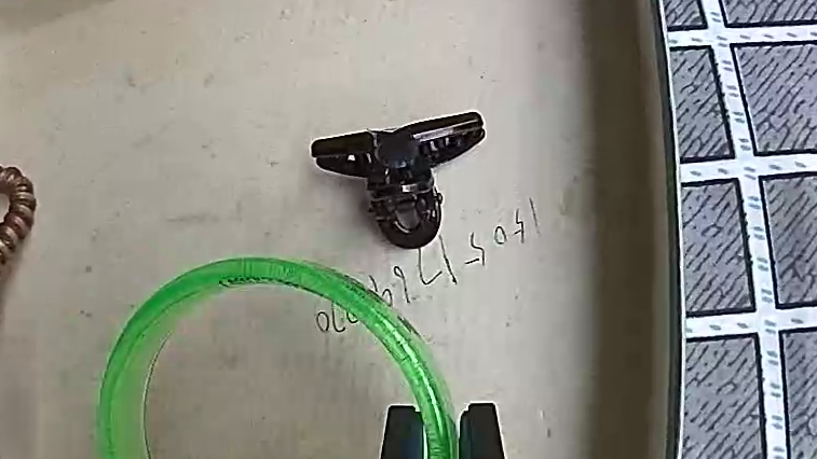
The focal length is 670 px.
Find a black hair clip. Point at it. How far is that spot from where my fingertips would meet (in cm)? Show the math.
Where the fingertips would meet: pixel (439, 443), depth ≈ 12.9 cm
Black hair clip: pixel (395, 160), depth ≈ 16.1 cm
Forward = object depth − fingertip depth = 16.1 − 12.9 = 3.2 cm
Right of the fingertips ≈ -1.0 cm
Down from the fingertips ≈ -6.1 cm
Distance = √(forward² + right² + down²) = √(3.2² + (-1.0)² + (-6.1)²) = 7.0 cm
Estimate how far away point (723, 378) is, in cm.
14.9
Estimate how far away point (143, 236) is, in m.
0.194
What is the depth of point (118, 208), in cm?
19.9
